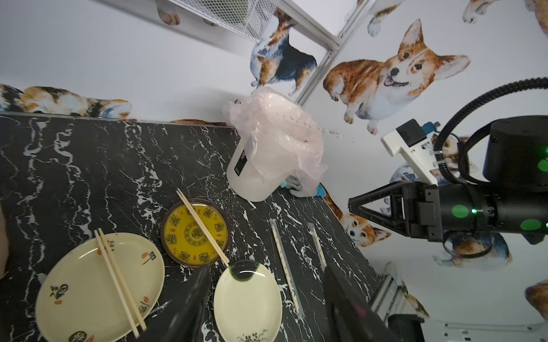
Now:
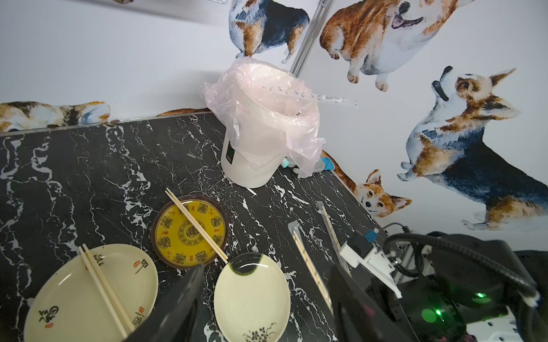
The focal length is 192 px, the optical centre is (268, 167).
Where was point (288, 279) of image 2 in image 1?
[281, 290]
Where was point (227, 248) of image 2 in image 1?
[228, 254]
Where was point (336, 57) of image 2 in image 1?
[336, 99]
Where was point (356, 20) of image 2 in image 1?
[356, 73]
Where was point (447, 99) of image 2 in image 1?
hidden
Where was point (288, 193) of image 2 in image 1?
[284, 211]
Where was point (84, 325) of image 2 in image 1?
[91, 306]
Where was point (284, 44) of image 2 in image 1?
[293, 81]
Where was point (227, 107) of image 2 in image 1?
[248, 125]
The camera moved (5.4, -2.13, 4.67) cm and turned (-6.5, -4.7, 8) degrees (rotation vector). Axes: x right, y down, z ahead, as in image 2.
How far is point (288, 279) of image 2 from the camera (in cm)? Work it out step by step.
Match in image 1: (281, 290)
Lens distortion: small, but non-square pixels can throw off triangulation
Estimated depth ≈ 41.5 cm
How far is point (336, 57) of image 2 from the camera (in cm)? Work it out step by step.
Match in image 1: (336, 99)
Lens distortion: small, but non-square pixels can throw off triangulation
Estimated depth ≈ 68.5 cm
